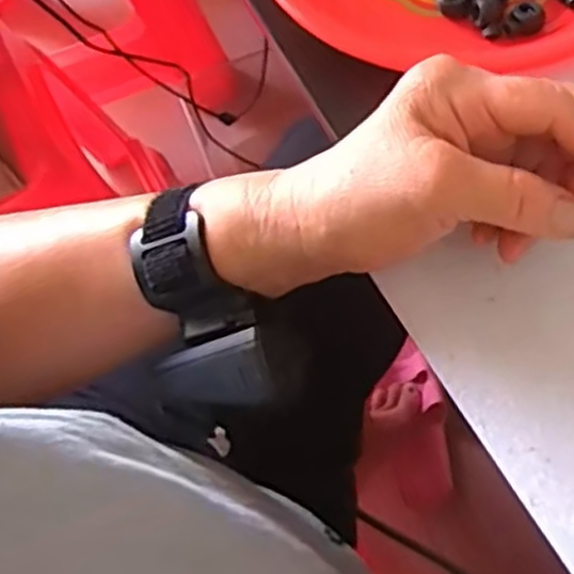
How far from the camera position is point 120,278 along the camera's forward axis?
0.35 m

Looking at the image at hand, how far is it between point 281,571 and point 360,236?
0.13 metres

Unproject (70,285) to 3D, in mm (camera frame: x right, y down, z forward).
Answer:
(-89, -4, 358)

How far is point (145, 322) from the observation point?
1.209 ft

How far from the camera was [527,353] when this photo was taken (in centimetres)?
31.7

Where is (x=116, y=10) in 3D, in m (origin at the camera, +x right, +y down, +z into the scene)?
(-0.279, -0.462, 1.301)

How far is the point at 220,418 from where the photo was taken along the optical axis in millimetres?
483

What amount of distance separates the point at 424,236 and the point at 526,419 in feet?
0.28

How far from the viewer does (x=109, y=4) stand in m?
1.30

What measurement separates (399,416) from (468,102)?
2.577 feet

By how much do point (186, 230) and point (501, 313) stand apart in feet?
0.45

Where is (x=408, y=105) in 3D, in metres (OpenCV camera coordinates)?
(0.045, -0.068, 0.281)

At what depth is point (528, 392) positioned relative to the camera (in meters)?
0.31

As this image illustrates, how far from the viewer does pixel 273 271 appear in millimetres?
325

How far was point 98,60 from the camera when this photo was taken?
110.1 cm

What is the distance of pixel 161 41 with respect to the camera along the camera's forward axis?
110.4 centimetres
